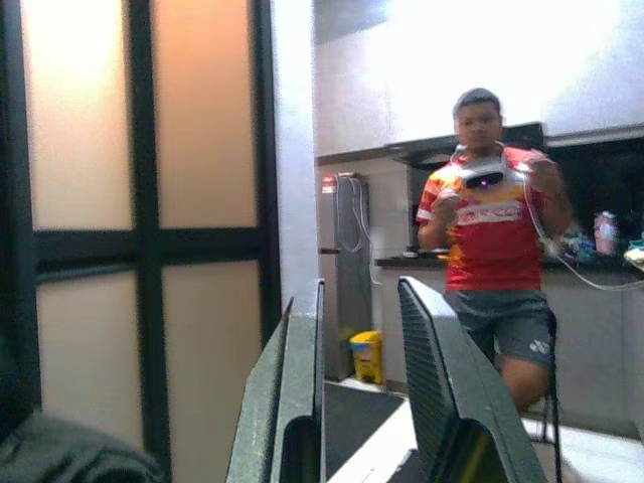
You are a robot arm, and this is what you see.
The depth at the point at column 116, row 412 is 0.84 m.
The depth at the point at column 258, row 42 is 1.15 m.
The depth at the point at column 179, row 396 is 0.95 m.
The depth at the point at column 535, row 326 is 1.30 m.
The depth at the point at column 176, row 78 is 0.95 m.
